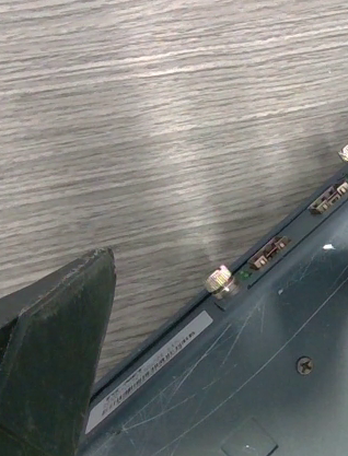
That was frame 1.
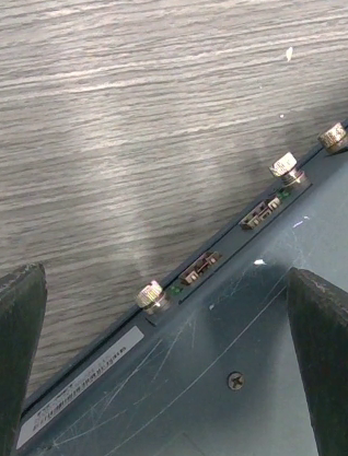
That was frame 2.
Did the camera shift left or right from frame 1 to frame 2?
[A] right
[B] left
A
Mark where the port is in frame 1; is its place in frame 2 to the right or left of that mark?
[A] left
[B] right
A
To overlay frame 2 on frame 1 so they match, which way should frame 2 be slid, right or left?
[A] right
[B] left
A
